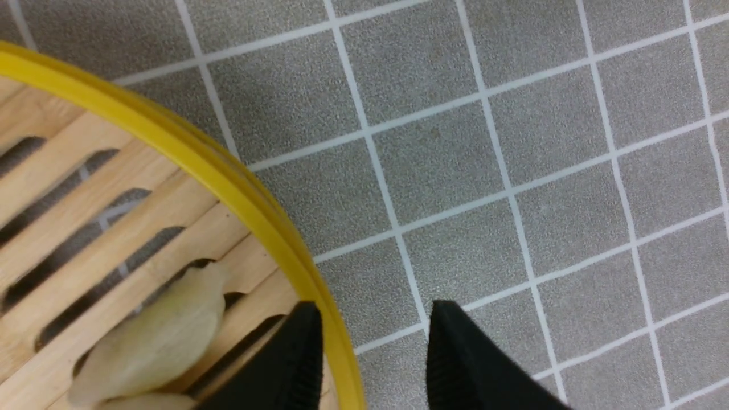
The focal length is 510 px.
**How far does the surface at <625, 159> lie from the point of view of this shot, in inches? Leave out the unit.**
8.0

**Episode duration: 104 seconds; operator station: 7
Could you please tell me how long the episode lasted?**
104 seconds

**If you measured from the camera, would the surface at <548, 67> or the surface at <86, 142> be closer?**
surface at <86, 142>

**Between the grey tablecloth at <455, 171> and the surface at <160, 162>, which is nearer the lens?**
surface at <160, 162>

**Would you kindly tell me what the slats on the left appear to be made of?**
The slats appear to be made of light brown wood, or something that looks like it.

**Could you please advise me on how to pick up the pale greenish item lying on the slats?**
Grip it gently around its middle and lift it slowly so it isn't bruised or squashed.

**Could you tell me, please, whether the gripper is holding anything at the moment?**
The gripper doesn't appear to be holding anything, as the gap between its dark fingers looks empty.

